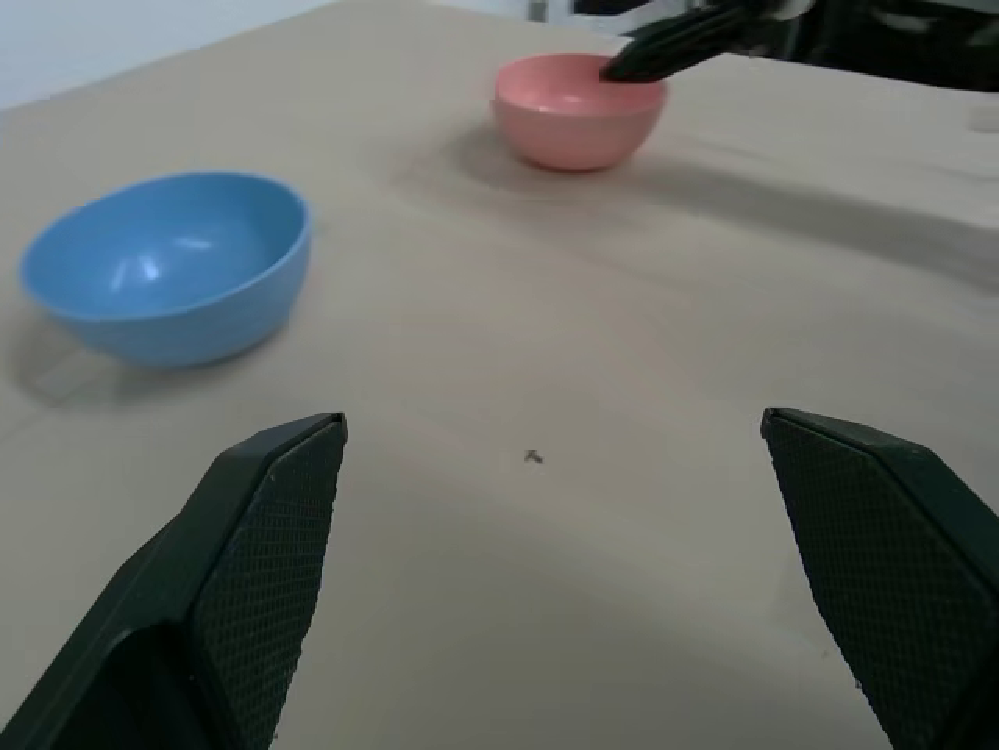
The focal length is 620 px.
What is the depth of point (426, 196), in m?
0.434
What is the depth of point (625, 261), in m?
0.374
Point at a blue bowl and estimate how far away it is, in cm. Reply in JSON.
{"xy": [164, 266], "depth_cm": 34.8}
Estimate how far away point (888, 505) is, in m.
0.071
